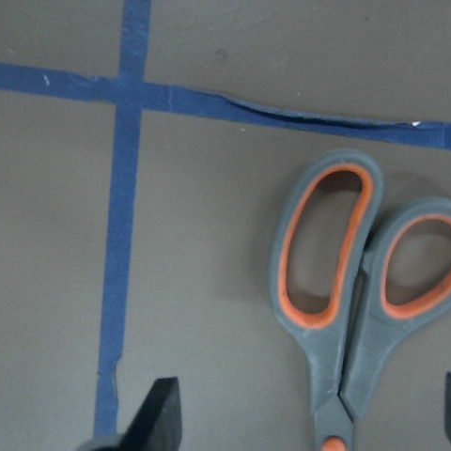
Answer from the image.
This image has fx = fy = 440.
hand lateral shift for the scissors handle near x=319, y=333 (mm) = right by 4
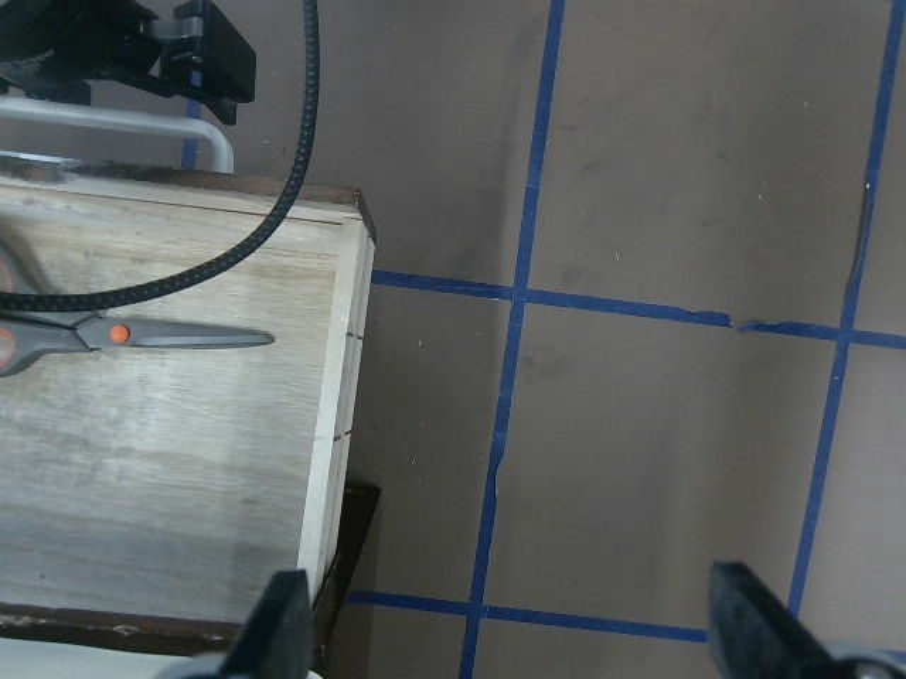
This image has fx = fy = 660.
hand lateral shift for the scissors handle near x=26, y=340 (mm) = left by 245
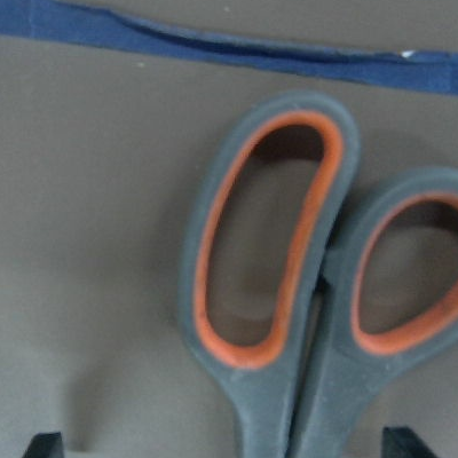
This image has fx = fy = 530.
hand lateral shift for the scissors handle near x=354, y=362 (mm) = right by 32
